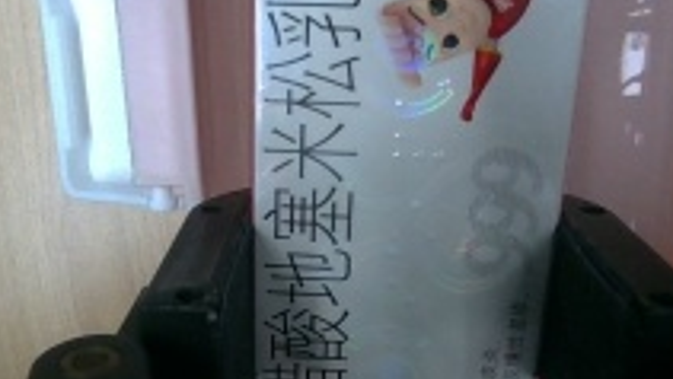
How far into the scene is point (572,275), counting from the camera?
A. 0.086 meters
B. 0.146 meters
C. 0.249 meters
A.

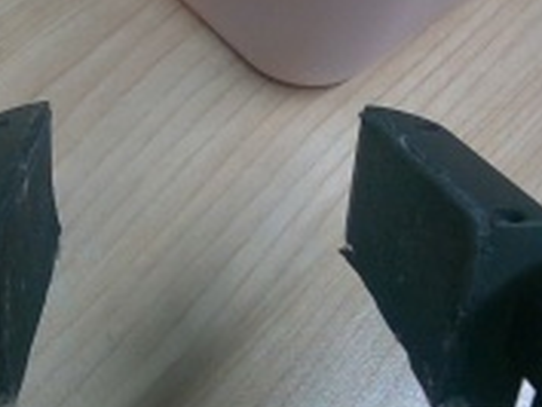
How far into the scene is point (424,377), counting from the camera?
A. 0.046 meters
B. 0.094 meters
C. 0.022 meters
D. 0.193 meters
B.

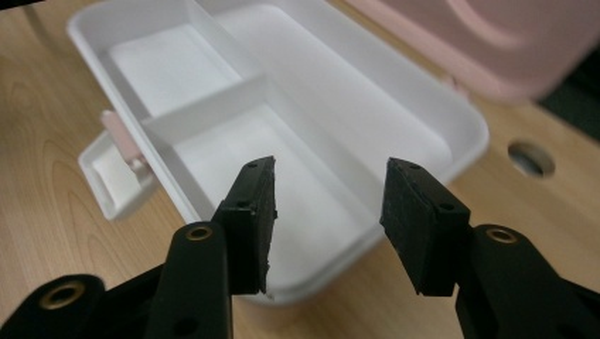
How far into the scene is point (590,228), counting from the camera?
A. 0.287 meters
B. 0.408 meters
A.

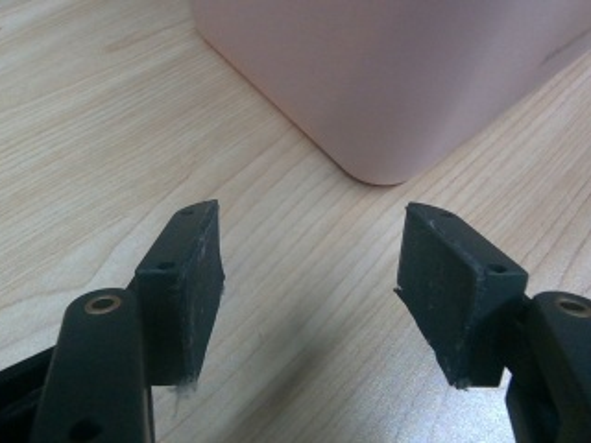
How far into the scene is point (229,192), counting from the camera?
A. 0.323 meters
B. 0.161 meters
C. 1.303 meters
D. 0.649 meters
B.

